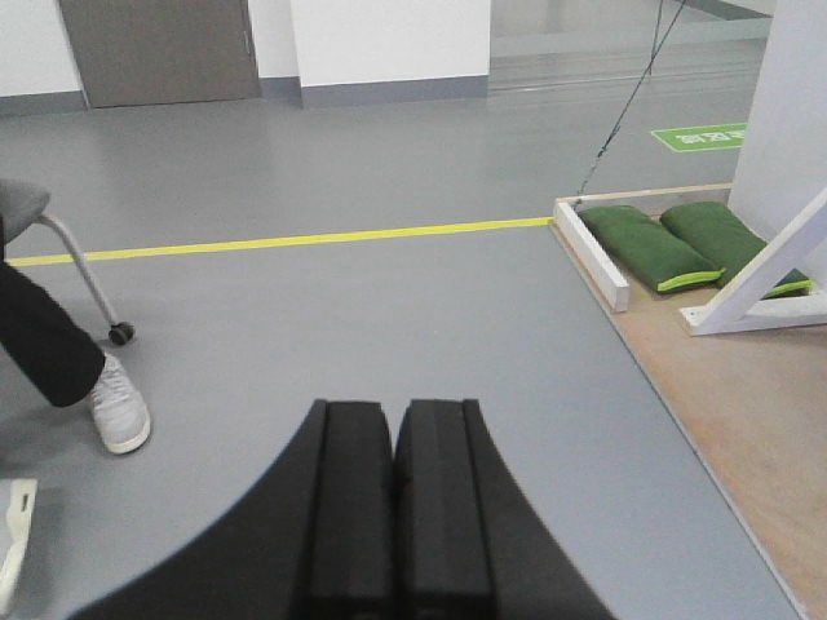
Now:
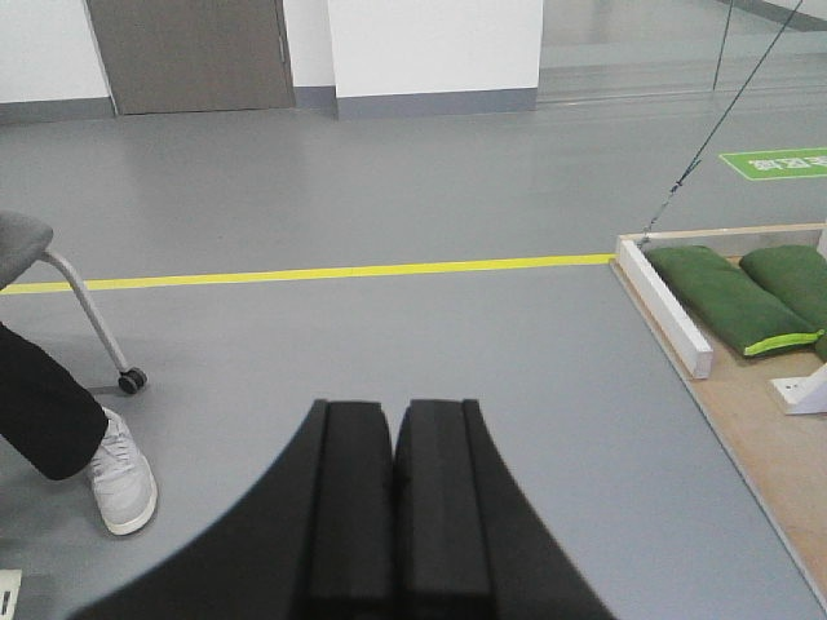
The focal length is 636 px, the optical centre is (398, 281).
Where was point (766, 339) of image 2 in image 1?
[677, 276]
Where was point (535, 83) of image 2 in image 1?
[485, 71]
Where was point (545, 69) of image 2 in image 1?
[496, 58]
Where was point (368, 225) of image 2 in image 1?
[333, 199]
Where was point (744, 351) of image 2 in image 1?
[658, 288]
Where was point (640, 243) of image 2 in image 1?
[574, 204]
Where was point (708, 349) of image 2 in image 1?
[626, 285]
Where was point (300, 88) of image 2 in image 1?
[265, 79]
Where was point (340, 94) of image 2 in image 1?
[304, 84]
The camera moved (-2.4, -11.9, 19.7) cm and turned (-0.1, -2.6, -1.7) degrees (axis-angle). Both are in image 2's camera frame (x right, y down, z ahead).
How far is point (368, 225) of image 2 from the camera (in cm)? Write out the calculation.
Same point in image 1: (333, 199)
Lens distortion: small
Without the rotation = (333, 199) rotated by (0.1, 2.6, 1.7) degrees = (364, 197)
Disparity in y = 197 - 225 = -28 px
Pixels from centre = 197 - 281 = -84 px
Depth = (focal length * move down - pixels from centre * move ahead) / disparity = (636 * (-11.9) - (-84) * 19.7) / (-28) = (-7568.4 - (-1654.8)) / (-28) = -5913.6 / (-28) = 211.2 cm
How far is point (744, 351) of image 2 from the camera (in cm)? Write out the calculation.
Same point in image 1: (658, 288)
Lens distortion: small
Without the rotation = (658, 288) rotated by (0.1, 2.6, 1.7) degrees = (692, 295)
Disparity in y = 295 - 351 = -56 px
Pixels from centre = 295 - 281 = 14 px
Depth = (focal length * move down - pixels from centre * move ahead) / disparity = (636 * (-11.9) - 14 * 19.7) / (-56) = (-7568.4 - 275.8) / (-56) = -7844.2 / (-56) = 140.1 cm
